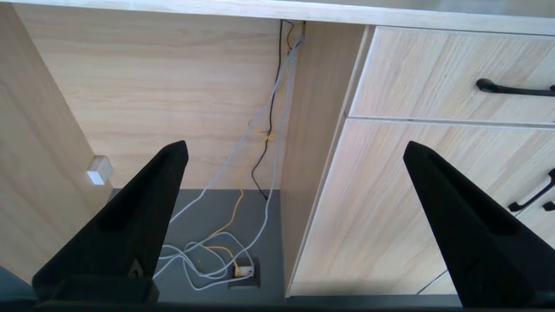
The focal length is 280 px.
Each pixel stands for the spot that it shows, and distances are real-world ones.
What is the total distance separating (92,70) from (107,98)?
0.325ft

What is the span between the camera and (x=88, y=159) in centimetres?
106.6

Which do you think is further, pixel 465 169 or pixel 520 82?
pixel 465 169

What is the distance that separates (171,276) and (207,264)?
13.2 centimetres

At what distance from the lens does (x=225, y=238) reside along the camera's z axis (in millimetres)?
1145

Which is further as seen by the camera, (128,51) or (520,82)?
(128,51)

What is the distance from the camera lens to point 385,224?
0.632m

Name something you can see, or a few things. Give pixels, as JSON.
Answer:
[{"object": "cabinet", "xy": [414, 200]}]

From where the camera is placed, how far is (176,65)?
863 mm

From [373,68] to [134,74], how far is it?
78.1cm

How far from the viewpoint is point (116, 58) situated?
2.755ft

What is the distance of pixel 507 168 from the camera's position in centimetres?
50.6

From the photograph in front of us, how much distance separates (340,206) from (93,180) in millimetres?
965

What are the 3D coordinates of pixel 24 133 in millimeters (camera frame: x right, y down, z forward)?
(-691, -88, 786)

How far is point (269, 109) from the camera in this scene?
3.247 feet

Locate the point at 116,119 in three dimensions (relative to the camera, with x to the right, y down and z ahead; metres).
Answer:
(-0.561, -0.160, 0.998)

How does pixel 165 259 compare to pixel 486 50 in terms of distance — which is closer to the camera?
pixel 486 50

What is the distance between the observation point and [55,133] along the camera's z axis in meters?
0.892
